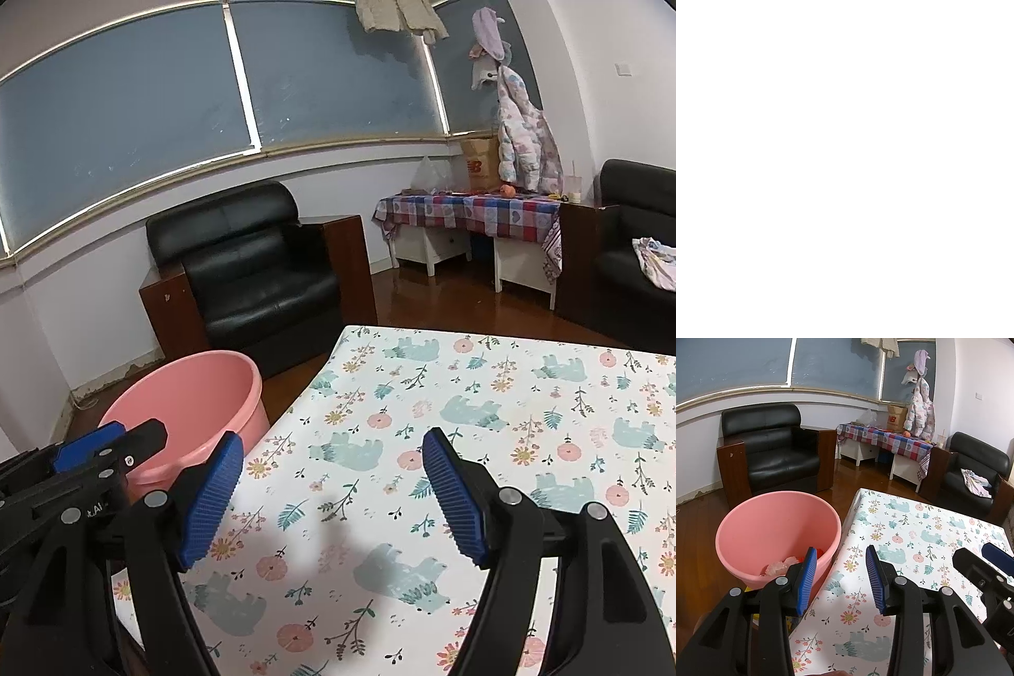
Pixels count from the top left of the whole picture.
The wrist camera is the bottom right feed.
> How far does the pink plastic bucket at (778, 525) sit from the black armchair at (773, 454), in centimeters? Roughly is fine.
100
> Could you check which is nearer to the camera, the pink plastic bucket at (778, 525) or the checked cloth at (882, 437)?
pink plastic bucket
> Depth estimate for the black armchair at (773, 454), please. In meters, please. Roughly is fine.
1.14
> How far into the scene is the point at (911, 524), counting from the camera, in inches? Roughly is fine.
14
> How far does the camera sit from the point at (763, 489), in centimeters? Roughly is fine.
97
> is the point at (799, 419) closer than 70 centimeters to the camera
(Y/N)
N
